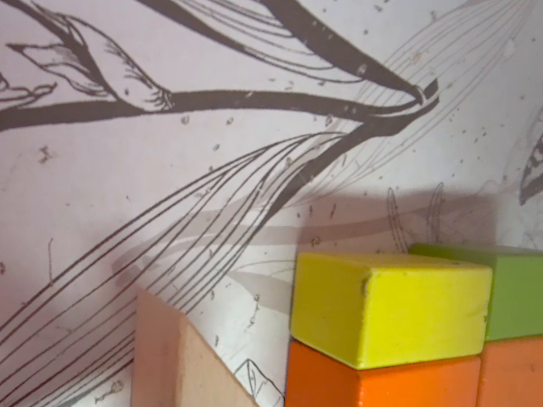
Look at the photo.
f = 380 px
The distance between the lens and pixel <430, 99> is 7.5 in.
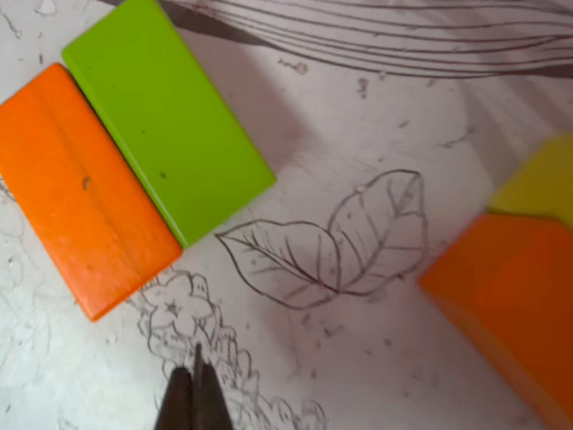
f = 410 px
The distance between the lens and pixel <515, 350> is 4.6 in.
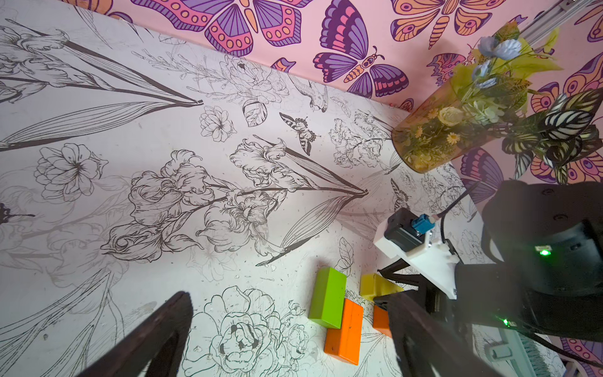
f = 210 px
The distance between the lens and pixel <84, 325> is 7.1 in.
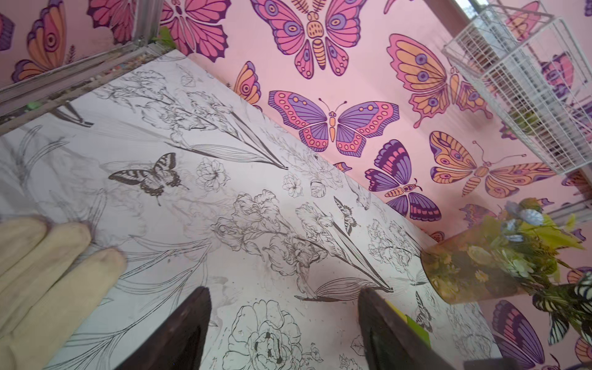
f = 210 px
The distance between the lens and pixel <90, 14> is 12.9 in.
